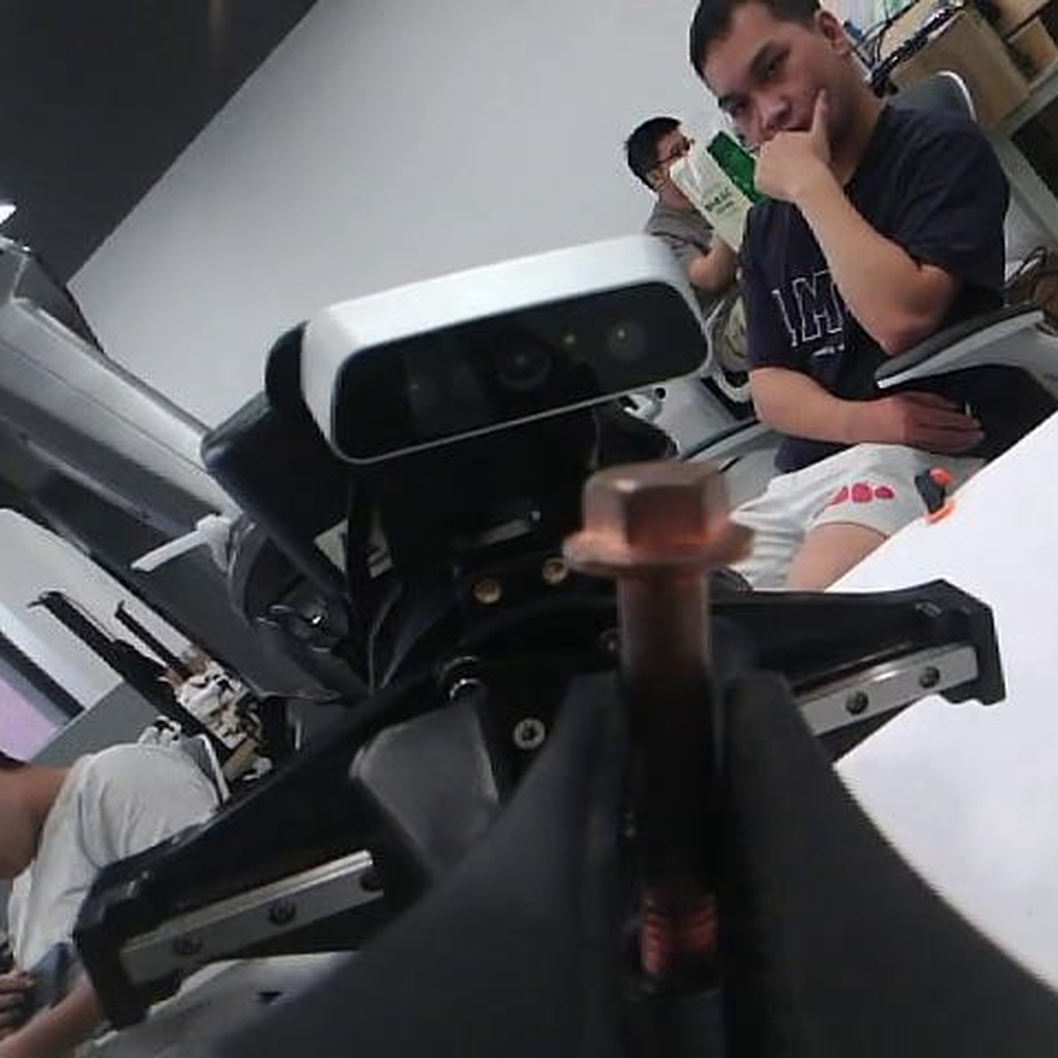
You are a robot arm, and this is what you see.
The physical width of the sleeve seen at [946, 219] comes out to 0.128 metres.
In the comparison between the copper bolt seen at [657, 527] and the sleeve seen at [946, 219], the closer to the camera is the copper bolt.
